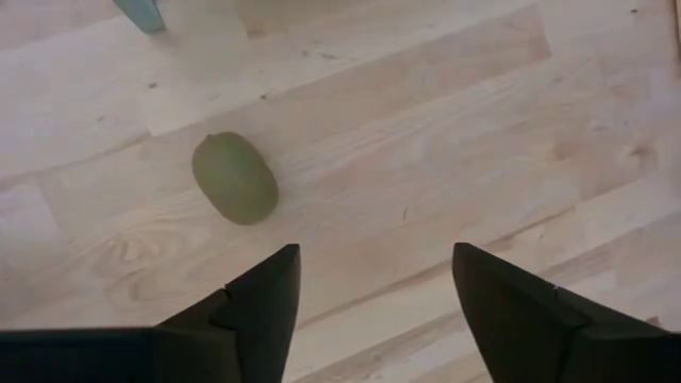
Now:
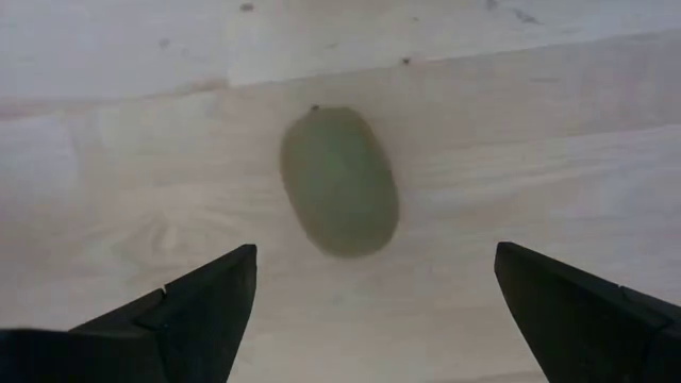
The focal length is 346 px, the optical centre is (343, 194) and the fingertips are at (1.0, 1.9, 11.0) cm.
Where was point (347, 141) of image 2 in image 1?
[233, 151]
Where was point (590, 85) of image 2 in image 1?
[380, 86]
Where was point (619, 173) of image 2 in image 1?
[418, 134]
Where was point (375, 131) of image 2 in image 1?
[254, 143]
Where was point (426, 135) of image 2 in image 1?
[288, 139]
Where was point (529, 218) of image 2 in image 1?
[367, 176]
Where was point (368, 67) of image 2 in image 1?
[240, 105]
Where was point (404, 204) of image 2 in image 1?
[284, 187]
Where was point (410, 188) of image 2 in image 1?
[285, 176]
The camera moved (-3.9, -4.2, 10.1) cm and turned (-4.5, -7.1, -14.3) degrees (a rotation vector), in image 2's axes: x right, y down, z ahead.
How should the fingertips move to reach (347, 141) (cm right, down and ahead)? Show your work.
In image 1: (233, 151)
Lens distortion: small
With the camera's turn undone = (233, 151) rotated by (4.5, 7.1, 14.3) degrees = (294, 105)
Parallax in x = 294 − 347 = -53 px
Pixels from centre = 294 − 343 = -49 px
Depth = (focal length × move right − pixels from centre × move ahead) / parallax = (346 × (-3.9) − (-49) × 10.1) / (-53) = (-1349.4 − (-494.9)) / (-53) = -854.5 / (-53) = 16.1 cm
Right of the camera = (x − centre x) × depth / focal length = (347 − 343) × 16.1 / 346 = 0.2 cm
Down from the camera = (y − centre y) × depth / focal length = (141 − 194) × 16.1 / 346 = -2.5 cm
From the fingertips = (right, down, depth) − fingertips = (0.2, -2.5, 16.1) − (1.0, 1.9, 11.0) = (-0.8, -4.4, 5.1) cm
Between the fingers? no
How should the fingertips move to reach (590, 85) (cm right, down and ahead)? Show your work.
In image 1: (380, 86)
Lens distortion: small
With the camera's turn undone = (380, 86) rotated by (4.5, 7.1, 14.3) degrees = (456, 71)
Parallax in x = 456 − 590 = -134 px
Pixels from centre = 456 − 343 = 113 px
Depth = (focal length × move right − pixels from centre × move ahead) / parallax = (346 × (-3.9) − 113 × 10.1) / (-134) = (-1349.4 − 1141.3) / (-134) = -2490.7 / (-134) = 18.6 cm
Right of the camera ≈ 13.5 cm
Down from the camera ≈ -6.0 cm
From the fingertips = (right, down, depth) − fingertips = (13.5, -6.0, 18.6) − (1.0, 1.9, 11.0) = (12.5, -7.9, 7.6) cm
Between the fingers? no
